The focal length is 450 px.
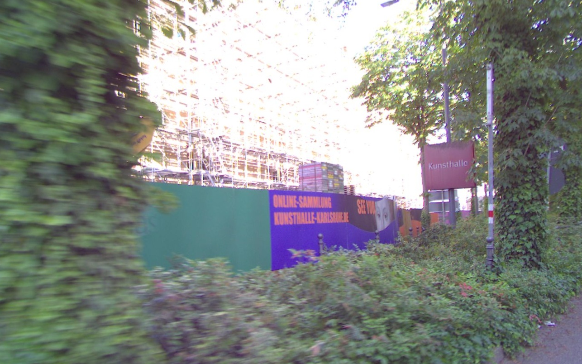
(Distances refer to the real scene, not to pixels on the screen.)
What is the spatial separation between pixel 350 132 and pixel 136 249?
1706 inches

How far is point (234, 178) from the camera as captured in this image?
26073mm

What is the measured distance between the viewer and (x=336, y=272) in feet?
24.5

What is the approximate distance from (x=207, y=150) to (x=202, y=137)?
2.22 ft

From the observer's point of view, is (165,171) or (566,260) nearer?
(566,260)

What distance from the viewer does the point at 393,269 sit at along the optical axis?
717cm

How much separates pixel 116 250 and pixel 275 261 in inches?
136

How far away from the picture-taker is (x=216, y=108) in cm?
2258

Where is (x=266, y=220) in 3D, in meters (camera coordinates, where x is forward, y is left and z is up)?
(8.19, 0.46, -0.68)

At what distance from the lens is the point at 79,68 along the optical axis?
203cm

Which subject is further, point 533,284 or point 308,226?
point 308,226

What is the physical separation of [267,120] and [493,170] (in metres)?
20.6

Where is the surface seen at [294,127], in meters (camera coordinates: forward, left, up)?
(33.09, -0.22, 3.78)

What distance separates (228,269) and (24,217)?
4.91m

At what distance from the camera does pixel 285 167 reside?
3625 centimetres

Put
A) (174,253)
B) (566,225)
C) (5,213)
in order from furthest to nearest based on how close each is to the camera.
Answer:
(566,225) > (174,253) > (5,213)

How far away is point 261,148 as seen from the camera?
2855cm

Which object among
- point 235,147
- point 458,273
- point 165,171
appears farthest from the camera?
point 235,147

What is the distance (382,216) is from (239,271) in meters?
6.56

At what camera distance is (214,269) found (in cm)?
694

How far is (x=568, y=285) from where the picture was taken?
8.09 metres

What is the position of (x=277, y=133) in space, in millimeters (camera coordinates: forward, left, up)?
(34853, 1078, 3585)

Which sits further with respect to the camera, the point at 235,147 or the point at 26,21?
the point at 235,147
